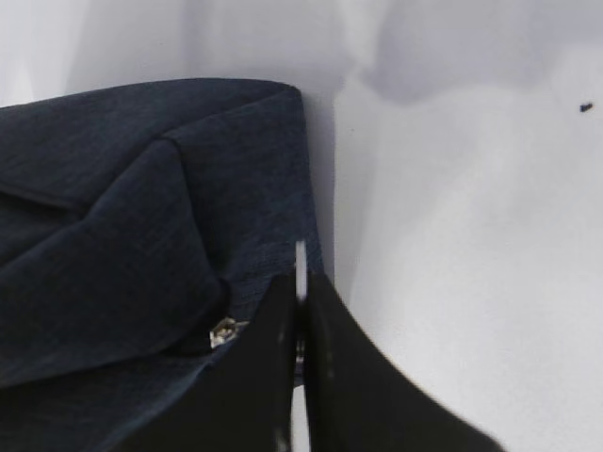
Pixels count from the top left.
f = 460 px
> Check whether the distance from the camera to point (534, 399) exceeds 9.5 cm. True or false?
true
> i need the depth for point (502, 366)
19.9 cm
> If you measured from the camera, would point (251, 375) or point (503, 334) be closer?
point (251, 375)
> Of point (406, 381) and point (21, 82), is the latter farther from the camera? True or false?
true
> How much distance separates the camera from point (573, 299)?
18.0 cm
